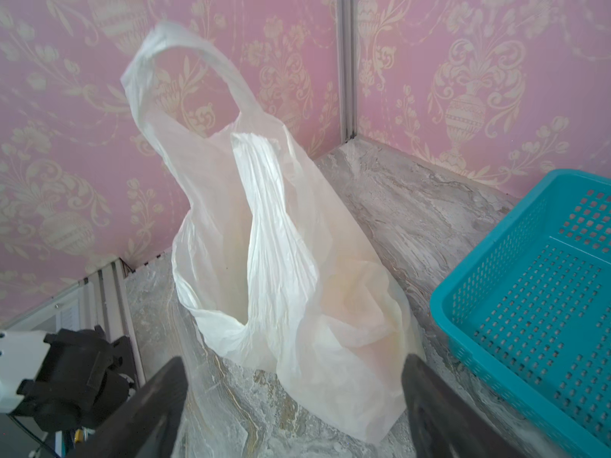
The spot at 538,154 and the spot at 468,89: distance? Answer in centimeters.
I'd say 17.0 cm.
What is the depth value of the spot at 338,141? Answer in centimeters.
85.1 cm from the camera.
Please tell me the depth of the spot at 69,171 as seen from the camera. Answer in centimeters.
Roughly 45.2 cm from the viewpoint.
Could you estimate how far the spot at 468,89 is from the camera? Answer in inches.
20.7 in or so.
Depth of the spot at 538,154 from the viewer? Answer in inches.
Somewhere near 19.4 in.
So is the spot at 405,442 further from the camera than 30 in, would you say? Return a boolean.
false
